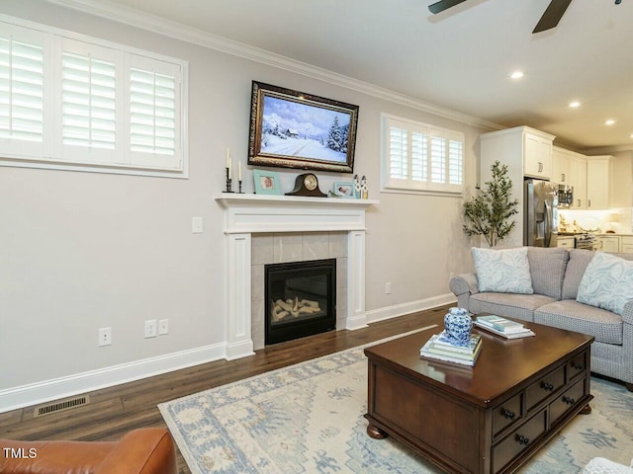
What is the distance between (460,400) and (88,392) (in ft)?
7.99

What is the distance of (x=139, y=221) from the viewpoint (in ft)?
8.84

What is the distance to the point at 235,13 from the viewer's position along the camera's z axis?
259 centimetres

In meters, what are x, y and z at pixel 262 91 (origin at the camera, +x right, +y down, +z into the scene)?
(-0.47, -1.27, 3.12)

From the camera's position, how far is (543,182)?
16.6 feet

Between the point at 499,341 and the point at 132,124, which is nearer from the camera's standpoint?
the point at 499,341

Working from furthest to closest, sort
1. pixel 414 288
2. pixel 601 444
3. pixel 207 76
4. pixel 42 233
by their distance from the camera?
pixel 414 288, pixel 207 76, pixel 42 233, pixel 601 444

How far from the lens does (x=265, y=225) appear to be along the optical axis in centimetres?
324

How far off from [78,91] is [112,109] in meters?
0.21

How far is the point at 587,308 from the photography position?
109 inches

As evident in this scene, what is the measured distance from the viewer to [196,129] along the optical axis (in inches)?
115

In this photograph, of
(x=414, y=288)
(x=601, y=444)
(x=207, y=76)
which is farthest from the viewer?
(x=414, y=288)

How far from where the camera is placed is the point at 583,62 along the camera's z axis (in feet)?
11.1

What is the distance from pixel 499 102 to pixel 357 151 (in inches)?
81.3

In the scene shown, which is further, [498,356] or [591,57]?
[591,57]

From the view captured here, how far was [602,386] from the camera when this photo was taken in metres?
2.52

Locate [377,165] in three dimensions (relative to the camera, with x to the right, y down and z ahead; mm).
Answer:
(713, -840, 4180)

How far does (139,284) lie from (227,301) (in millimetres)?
714

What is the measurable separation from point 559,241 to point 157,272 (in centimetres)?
608

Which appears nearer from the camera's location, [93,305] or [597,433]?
[597,433]

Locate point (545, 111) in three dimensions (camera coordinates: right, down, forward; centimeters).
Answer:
(310, -171, 483)

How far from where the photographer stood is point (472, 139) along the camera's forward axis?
524 centimetres

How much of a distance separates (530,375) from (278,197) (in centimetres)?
226
